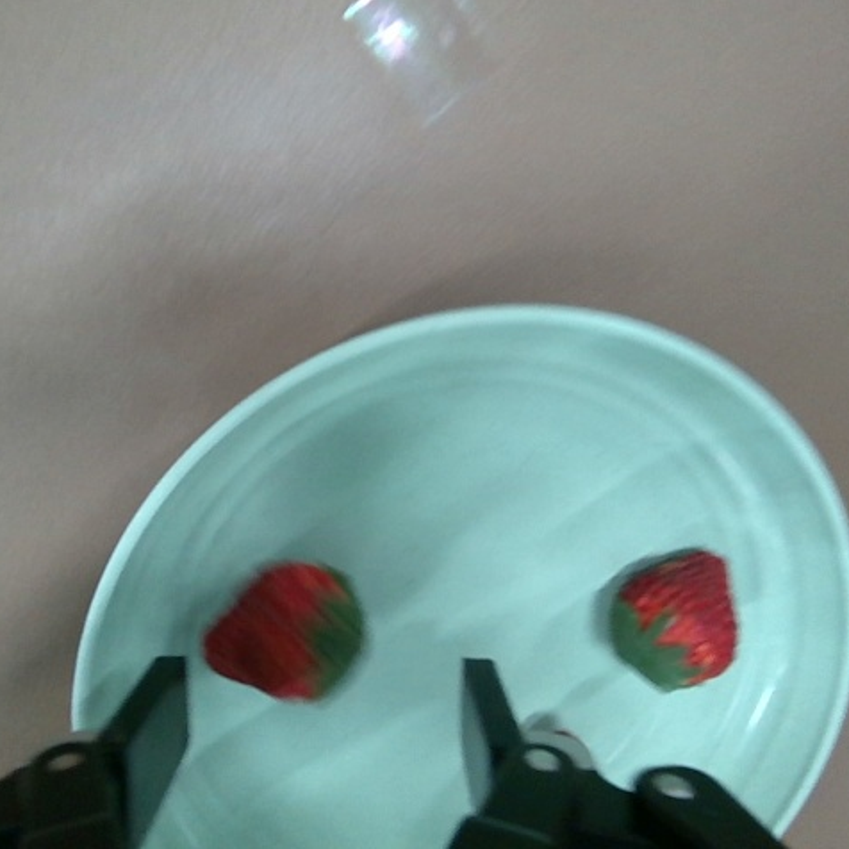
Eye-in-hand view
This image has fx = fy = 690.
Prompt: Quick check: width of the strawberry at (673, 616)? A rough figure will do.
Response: It's about 3 centimeters across.

